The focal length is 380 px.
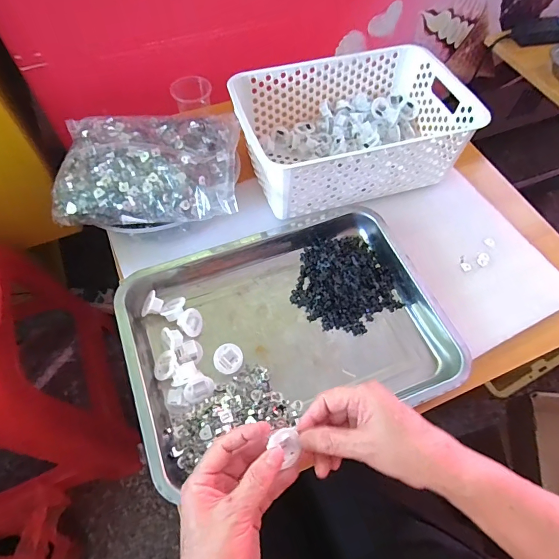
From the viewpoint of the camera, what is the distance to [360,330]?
1.606 feet

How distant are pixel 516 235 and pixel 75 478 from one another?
94.4 cm

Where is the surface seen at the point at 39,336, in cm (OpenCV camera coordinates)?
(-70.2, 16.8, 112.2)

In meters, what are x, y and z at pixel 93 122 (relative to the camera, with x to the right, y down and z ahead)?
(-0.272, -0.229, 0.559)

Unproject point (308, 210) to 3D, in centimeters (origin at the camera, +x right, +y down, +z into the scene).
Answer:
(4.3, -10.2, 56.7)

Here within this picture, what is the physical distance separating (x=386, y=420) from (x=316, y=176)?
314 millimetres

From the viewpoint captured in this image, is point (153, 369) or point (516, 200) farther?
point (516, 200)

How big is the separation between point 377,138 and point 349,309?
0.944 feet

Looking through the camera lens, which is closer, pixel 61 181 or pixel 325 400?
pixel 325 400

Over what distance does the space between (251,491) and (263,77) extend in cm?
55.6

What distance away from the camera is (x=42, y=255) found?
44.29 inches

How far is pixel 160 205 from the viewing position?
19.02 inches

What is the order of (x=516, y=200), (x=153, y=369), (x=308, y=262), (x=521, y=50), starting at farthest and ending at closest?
(x=521, y=50), (x=516, y=200), (x=308, y=262), (x=153, y=369)

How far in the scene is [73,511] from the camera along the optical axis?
2.886ft

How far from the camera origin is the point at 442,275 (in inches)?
21.24

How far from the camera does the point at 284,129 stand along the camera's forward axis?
0.650 m

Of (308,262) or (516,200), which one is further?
(516,200)

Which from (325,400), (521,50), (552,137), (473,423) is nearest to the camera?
(325,400)

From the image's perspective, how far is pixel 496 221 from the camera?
1.887 feet

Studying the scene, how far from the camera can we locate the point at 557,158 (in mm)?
1262

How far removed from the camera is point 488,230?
22.29 inches

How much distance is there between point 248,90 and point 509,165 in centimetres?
121.5

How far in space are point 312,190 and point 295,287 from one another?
138mm
